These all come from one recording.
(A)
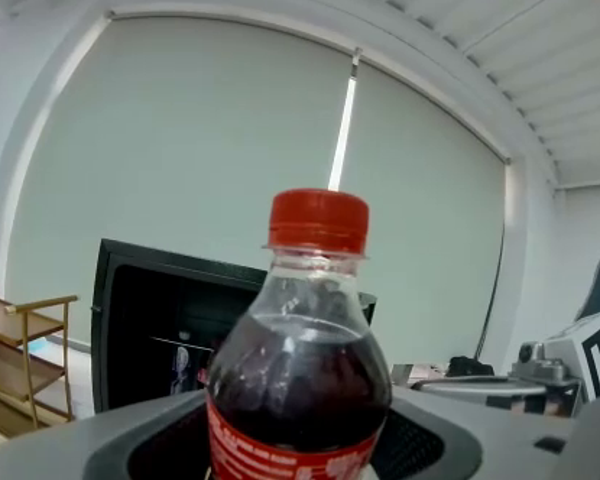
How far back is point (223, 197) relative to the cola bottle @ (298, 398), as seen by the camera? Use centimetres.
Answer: 100.7 cm.
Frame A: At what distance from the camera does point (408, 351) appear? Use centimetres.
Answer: 130.4 cm.
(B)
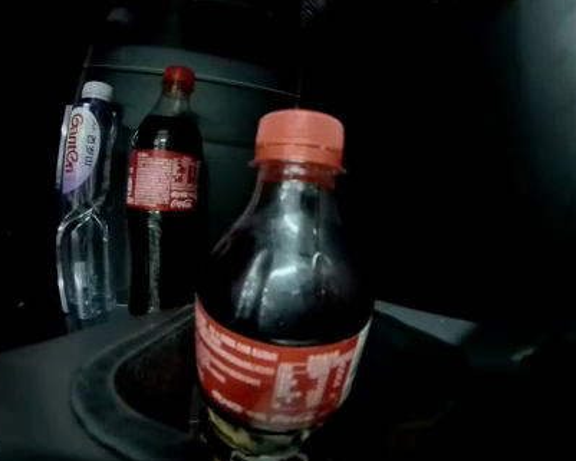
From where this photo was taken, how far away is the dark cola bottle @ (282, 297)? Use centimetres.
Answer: 5.4 cm.
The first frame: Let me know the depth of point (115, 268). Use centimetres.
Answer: 27.6 cm.
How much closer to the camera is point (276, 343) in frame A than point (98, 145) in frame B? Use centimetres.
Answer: 6.7 cm.
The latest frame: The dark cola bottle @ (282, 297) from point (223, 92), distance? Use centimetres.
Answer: 27.3 cm.
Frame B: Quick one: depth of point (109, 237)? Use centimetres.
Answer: 18.7 cm.
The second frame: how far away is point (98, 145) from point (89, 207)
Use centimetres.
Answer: 5.8 cm.
